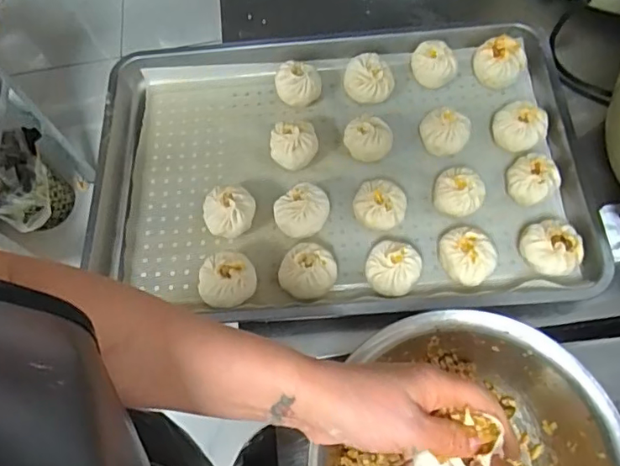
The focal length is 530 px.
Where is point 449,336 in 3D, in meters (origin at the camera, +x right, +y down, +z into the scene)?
(0.137, 0.101, 0.520)

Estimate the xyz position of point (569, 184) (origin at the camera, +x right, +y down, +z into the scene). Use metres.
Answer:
(0.310, -0.058, 0.625)

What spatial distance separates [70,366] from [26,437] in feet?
0.112

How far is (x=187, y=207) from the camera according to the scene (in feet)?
2.258

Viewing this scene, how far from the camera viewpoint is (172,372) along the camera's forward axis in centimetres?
35.5

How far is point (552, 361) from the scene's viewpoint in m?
0.482

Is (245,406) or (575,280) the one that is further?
(575,280)

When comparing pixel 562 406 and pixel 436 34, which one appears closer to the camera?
pixel 562 406

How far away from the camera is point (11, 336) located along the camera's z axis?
0.743ft

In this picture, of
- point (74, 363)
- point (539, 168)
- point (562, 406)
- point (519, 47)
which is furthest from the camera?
point (519, 47)

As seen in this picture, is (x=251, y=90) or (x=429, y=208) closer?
(x=429, y=208)

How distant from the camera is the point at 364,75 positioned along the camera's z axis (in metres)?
0.686

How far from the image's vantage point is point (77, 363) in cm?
24.5

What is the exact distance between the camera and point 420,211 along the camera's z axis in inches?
25.56

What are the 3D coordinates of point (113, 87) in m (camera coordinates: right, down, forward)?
(-0.268, -0.199, 0.726)

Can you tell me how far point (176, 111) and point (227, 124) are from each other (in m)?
0.076

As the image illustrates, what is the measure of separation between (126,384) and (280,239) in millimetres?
319

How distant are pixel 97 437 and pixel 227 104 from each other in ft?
1.887

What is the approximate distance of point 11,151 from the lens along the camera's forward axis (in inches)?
57.22

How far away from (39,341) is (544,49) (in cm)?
69.1

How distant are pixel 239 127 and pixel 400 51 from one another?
246mm

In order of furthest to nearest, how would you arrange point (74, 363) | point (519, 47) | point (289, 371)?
1. point (519, 47)
2. point (289, 371)
3. point (74, 363)

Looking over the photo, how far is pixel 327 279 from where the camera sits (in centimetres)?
58.6
